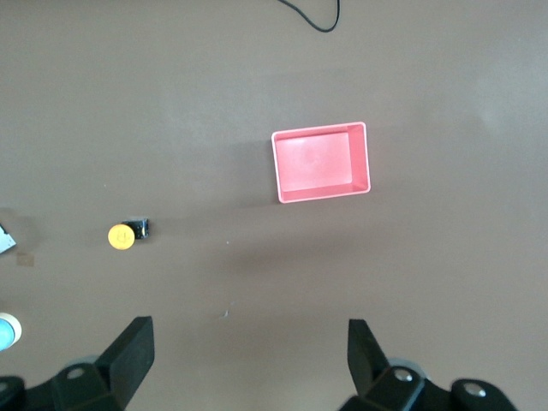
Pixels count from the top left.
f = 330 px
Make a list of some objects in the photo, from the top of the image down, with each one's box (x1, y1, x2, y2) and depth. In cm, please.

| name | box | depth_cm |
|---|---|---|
| pink plastic tray | [272, 122, 370, 203] | 57.5 |
| small bottle yellow cap | [108, 224, 135, 250] | 49.4 |

